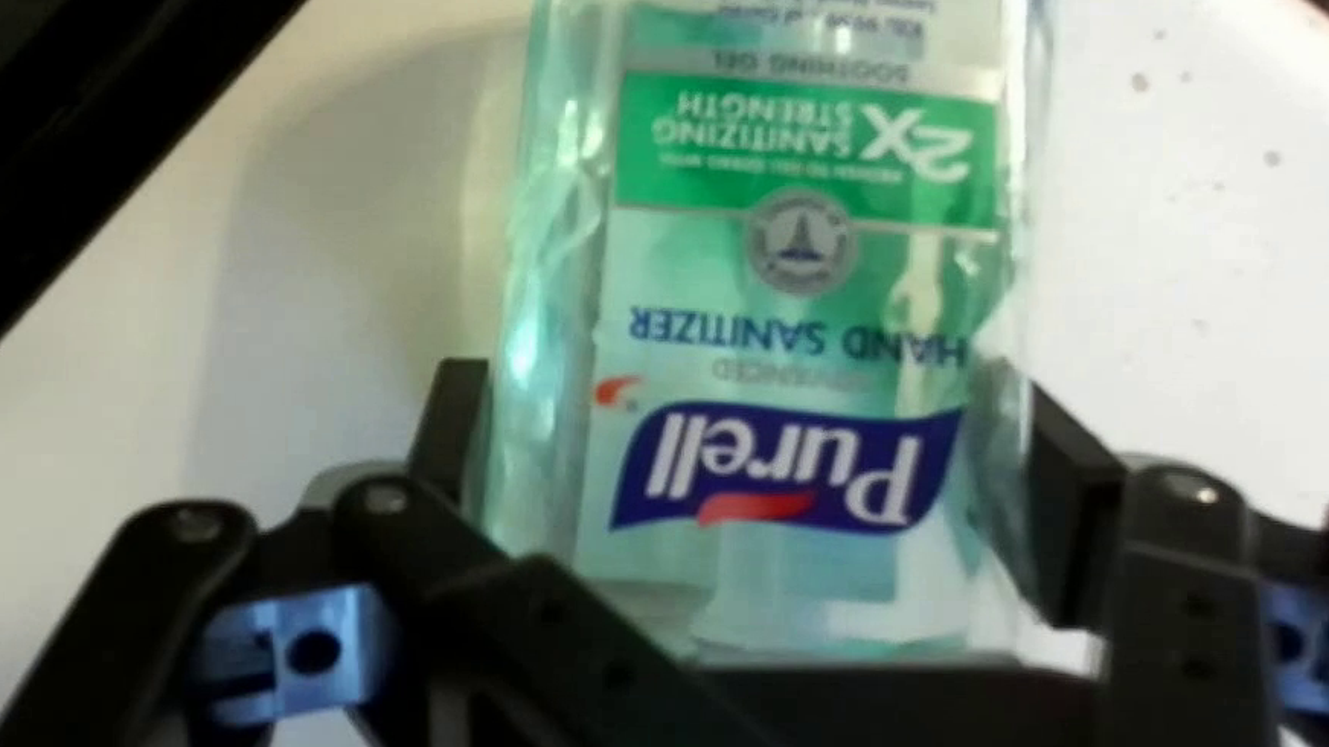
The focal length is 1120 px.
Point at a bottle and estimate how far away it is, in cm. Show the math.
Location: (758, 395)
Edge pixels: (510, 250), (1018, 287)
Size in the image = √((1018 − 510)² + (287 − 250)²) = 509 px
Actual size ≈ 6.5 cm
Depth = focal length × actual size / size in the image = 1120 × 6.5 / 509 = 14.3 cm
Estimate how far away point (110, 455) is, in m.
0.174
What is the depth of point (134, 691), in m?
0.091
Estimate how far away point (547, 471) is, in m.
0.143
